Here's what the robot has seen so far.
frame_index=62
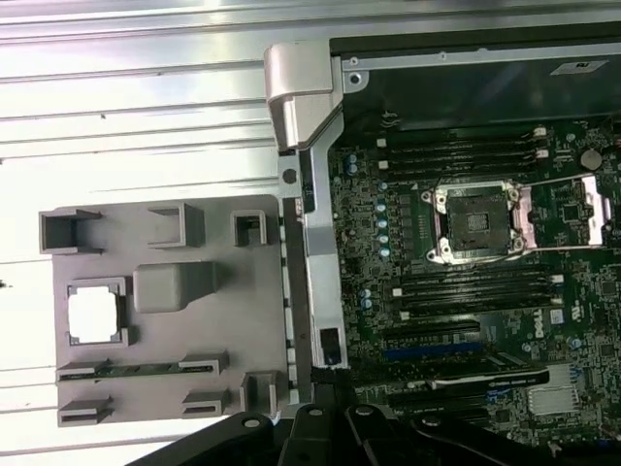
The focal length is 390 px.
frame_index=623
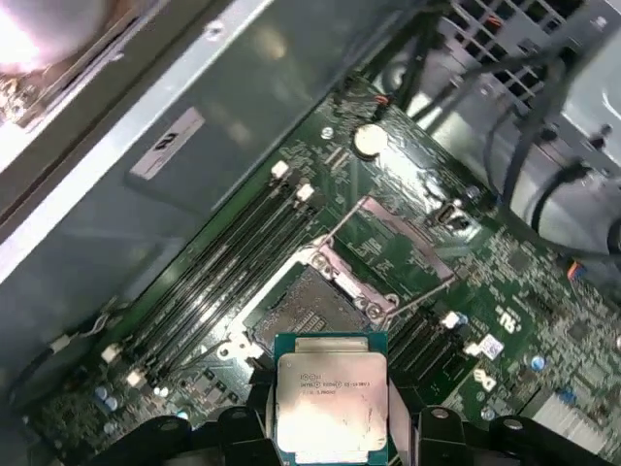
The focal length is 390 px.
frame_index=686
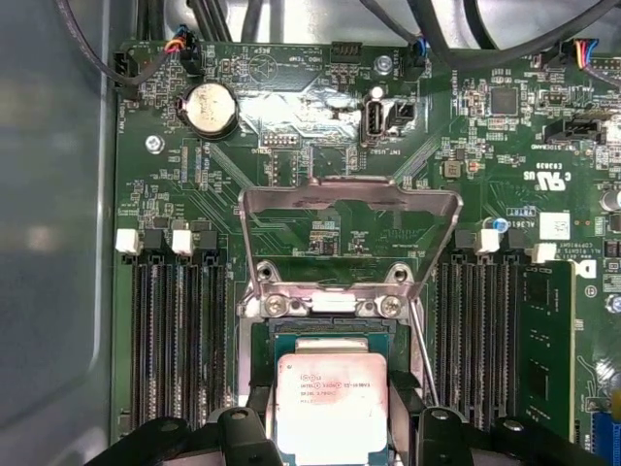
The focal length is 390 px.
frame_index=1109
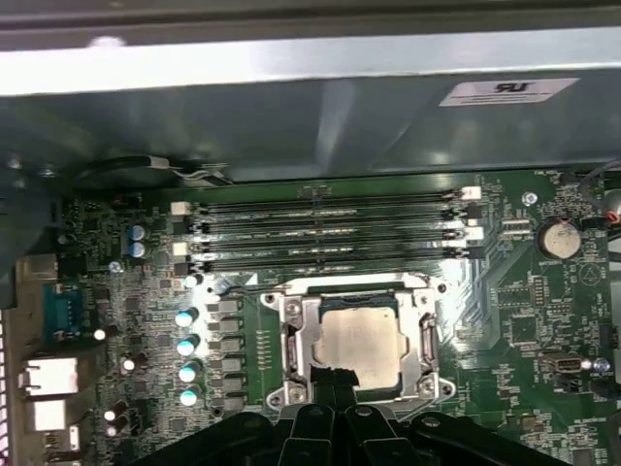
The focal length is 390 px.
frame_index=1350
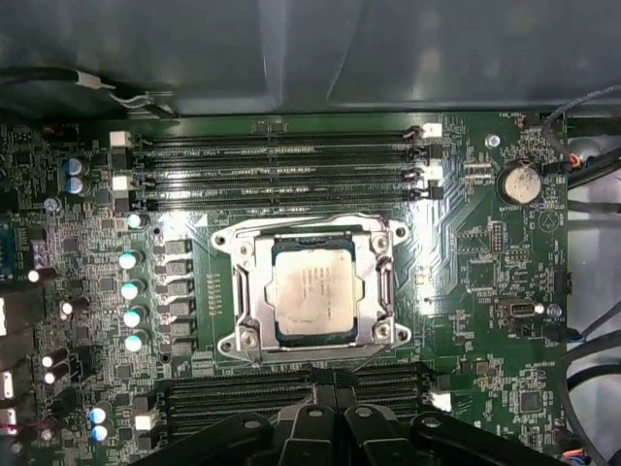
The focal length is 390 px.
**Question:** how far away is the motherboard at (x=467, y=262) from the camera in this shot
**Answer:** 212 mm

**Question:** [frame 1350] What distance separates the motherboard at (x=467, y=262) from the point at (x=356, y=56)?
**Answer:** 130 mm

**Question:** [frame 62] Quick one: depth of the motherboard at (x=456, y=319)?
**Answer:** 358 mm

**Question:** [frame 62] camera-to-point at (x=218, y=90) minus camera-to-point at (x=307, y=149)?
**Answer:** 155 mm

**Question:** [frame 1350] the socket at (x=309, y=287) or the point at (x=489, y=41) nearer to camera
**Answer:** the point at (x=489, y=41)

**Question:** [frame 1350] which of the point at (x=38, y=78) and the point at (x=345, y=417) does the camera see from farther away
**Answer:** the point at (x=38, y=78)

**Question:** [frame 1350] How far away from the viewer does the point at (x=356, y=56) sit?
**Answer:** 136 mm

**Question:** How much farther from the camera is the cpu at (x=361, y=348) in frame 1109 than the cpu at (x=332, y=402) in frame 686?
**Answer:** 56 mm

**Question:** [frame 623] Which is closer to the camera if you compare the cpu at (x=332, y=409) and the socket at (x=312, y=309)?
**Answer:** the cpu

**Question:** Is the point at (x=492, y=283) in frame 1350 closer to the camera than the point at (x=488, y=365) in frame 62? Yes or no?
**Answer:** yes

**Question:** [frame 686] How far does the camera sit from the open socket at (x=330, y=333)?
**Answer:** 154 mm

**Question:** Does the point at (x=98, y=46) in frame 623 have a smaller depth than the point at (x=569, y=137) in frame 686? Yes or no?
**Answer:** no

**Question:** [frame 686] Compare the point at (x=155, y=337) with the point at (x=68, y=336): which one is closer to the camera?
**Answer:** the point at (x=68, y=336)

